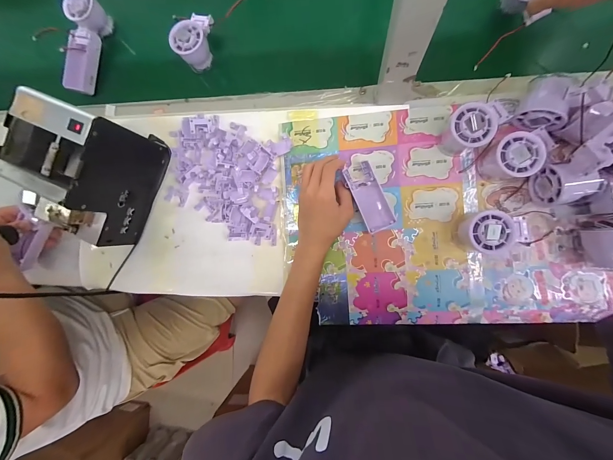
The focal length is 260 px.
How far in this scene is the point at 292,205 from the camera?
16.87 inches

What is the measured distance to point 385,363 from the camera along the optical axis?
14.74 inches

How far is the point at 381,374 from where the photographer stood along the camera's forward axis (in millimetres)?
339

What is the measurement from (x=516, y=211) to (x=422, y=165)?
0.150m

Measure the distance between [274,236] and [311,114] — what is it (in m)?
0.208

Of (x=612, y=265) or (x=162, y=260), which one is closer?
(x=612, y=265)

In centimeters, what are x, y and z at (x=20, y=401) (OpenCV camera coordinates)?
(-42.8, 25.7, 38.8)

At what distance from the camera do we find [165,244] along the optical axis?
0.460 meters

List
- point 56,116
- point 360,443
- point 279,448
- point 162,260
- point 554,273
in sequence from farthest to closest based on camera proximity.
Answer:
point 162,260
point 554,273
point 56,116
point 279,448
point 360,443

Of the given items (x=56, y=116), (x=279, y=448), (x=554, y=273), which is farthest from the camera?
(x=554, y=273)

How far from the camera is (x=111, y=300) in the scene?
688 millimetres

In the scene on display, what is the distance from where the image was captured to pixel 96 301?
2.142 feet

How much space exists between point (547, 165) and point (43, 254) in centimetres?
82.9

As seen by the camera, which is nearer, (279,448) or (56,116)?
(279,448)

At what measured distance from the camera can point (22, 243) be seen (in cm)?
43.6

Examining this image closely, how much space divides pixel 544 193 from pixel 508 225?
0.076 m

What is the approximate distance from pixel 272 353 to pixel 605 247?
18.05 inches

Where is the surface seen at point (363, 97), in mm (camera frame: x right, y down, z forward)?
(93, -217, 424)

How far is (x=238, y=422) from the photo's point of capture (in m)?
0.307

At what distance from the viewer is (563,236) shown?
0.375 meters

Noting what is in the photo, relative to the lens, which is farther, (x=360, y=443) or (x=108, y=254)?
(x=108, y=254)

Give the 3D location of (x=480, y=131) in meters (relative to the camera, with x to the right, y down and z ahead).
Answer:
(0.230, -0.130, 0.344)

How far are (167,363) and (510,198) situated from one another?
0.803m
